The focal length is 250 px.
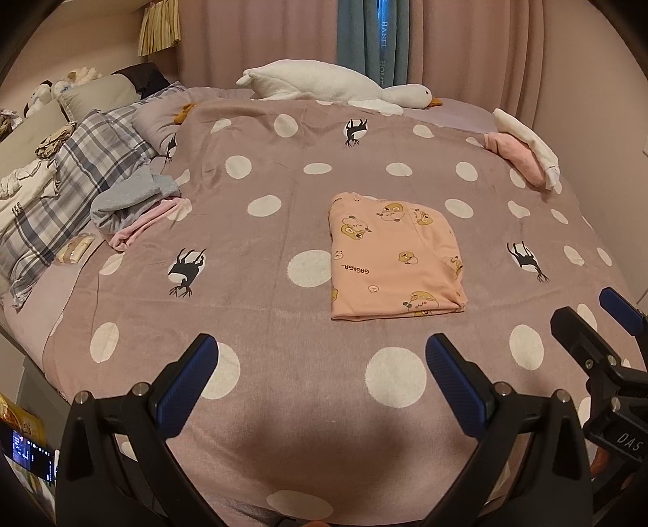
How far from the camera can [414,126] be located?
2.026 feet

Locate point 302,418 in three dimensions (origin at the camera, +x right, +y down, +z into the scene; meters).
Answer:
(-0.021, 0.146, 0.206)

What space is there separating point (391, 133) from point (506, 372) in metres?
0.630

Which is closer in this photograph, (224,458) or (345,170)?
(224,458)

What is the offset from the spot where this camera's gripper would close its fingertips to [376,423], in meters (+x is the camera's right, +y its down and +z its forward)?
(0.049, 0.117, 0.069)

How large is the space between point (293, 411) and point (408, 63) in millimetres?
1523

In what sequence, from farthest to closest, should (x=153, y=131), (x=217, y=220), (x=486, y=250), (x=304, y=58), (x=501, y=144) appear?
(x=304, y=58)
(x=153, y=131)
(x=501, y=144)
(x=217, y=220)
(x=486, y=250)

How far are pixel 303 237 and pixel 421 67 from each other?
1295mm

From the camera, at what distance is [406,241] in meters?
0.352

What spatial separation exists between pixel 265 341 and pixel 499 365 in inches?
11.20

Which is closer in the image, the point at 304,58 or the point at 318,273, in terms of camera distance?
the point at 318,273

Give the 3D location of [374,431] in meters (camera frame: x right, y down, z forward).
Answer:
(0.047, 0.157, 0.194)

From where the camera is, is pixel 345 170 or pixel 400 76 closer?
pixel 345 170

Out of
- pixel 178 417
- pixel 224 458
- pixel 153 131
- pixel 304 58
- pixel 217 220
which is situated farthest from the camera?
pixel 304 58

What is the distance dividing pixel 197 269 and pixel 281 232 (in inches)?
5.92

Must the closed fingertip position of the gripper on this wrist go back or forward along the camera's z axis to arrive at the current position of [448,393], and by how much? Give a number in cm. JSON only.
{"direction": "back", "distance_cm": 4.8}

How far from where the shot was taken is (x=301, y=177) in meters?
0.542

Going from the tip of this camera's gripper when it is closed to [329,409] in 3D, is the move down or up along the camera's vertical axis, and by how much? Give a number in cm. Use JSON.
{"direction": "down", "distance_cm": 10.4}

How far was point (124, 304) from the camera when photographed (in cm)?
29.4

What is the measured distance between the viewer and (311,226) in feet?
1.371

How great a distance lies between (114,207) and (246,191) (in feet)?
0.986

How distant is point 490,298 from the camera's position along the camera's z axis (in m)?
0.299

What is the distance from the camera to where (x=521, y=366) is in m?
0.222

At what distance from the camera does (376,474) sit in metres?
0.162

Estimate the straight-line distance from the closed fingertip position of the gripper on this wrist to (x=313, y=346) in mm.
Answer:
143

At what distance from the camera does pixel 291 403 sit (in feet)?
0.709

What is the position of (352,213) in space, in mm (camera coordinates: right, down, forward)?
(44, -82, 385)
